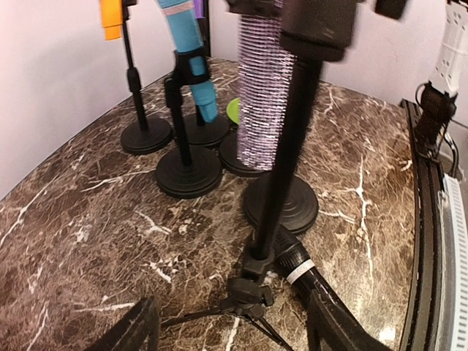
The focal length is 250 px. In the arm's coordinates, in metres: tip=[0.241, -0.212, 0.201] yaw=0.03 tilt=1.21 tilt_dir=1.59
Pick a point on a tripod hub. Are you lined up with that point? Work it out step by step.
Tripod hub: at (252, 295)
Going straight down, the gripper lands: below the image
Offset right in the image ≈ 0.012 m
Offset up in the image ≈ 0.019 m
Image right, in the arm's axes = (cos(yaw), sin(yaw)) = (cos(0.03), sin(0.03)) = (1.000, 0.030)
Image up, in the arm's axes = (-sin(yaw), cos(yaw)) = (-0.030, 1.000)
Move = offset right · image right + offset up · image up = 0.012 · (1.000, 0.030) + 0.019 · (-0.030, 1.000) = (0.011, 0.019) m
New position = tip + move = (0.241, -0.212) + (0.011, 0.019) = (0.252, -0.193) m
Distance to move = √(0.011² + 0.019²) = 0.022 m
Lined up (within 0.02 m)? 0.022 ≥ 0.02, so no
